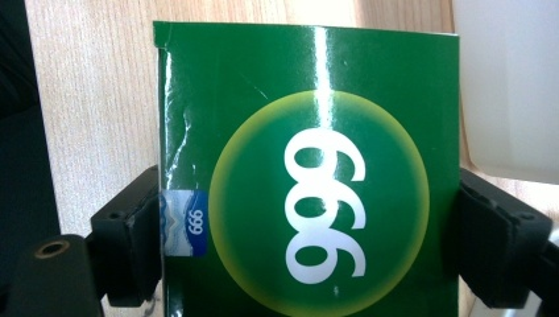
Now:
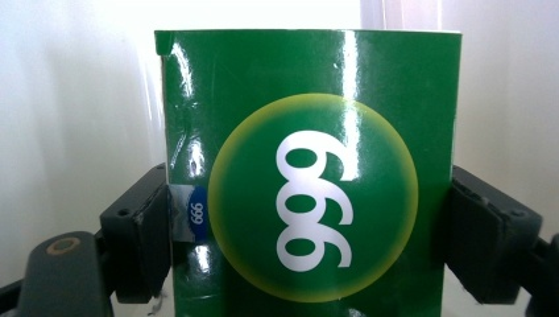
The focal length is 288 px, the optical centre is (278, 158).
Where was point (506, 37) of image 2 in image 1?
out of view
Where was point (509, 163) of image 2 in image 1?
out of view
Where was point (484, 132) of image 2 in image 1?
out of view
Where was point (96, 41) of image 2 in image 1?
out of view
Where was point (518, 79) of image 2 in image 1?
out of view
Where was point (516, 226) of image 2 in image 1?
on the gripper
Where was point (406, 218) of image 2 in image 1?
moved
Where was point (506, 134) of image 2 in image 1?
out of view
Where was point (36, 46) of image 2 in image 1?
out of view
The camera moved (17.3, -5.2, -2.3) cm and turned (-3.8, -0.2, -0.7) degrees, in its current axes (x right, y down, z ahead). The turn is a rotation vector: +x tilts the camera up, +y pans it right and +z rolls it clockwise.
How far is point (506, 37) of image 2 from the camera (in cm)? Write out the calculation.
Same point in image 1: out of view, so can't triangulate
Depth ~ 20.0 cm
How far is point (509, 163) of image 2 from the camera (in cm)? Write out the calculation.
Same point in image 1: out of view, so can't triangulate
Depth ~ 20.6 cm
